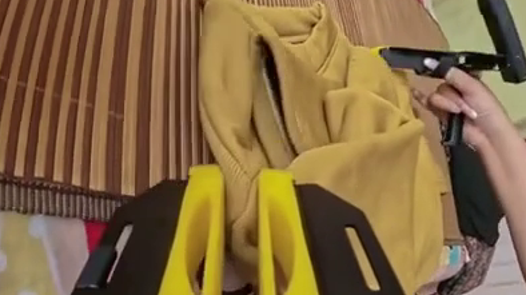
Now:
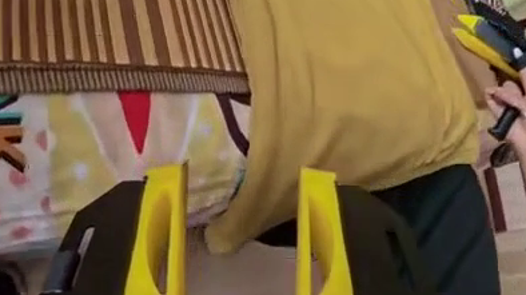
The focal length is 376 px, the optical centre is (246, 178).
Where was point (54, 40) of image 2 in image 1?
[25, 147]
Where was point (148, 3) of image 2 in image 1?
[140, 117]
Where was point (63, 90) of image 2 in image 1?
[24, 209]
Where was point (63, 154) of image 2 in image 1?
[11, 278]
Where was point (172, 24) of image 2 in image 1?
[161, 148]
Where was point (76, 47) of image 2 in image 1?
[49, 161]
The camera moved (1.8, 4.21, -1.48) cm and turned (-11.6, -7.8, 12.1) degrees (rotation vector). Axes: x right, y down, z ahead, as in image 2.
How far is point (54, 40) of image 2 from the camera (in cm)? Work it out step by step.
In image 1: (25, 147)
Lens distortion: too large to triangulate
Depth: about 16.1 cm
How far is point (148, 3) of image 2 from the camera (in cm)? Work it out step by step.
In image 1: (140, 117)
Lens distortion: too large to triangulate
Depth: about 20.2 cm
